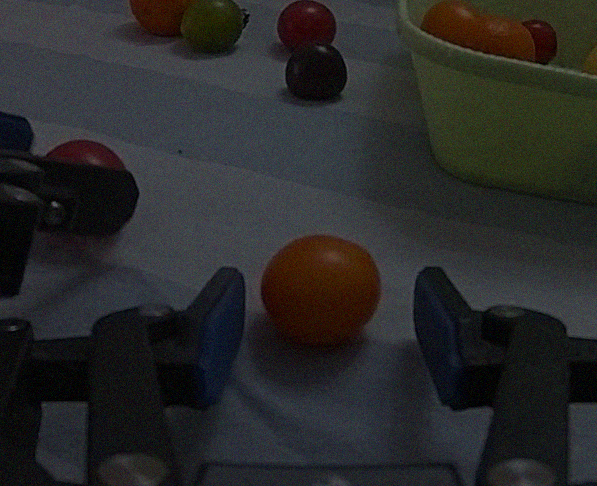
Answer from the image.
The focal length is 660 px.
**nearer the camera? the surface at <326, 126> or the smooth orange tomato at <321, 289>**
smooth orange tomato at <321, 289>

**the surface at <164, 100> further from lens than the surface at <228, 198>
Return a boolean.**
true

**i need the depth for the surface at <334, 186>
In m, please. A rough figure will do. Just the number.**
0.22

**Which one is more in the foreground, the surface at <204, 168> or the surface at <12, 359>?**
surface at <12, 359>

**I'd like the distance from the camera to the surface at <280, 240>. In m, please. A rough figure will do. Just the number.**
0.20

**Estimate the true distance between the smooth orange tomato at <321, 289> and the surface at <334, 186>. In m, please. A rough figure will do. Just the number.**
0.08

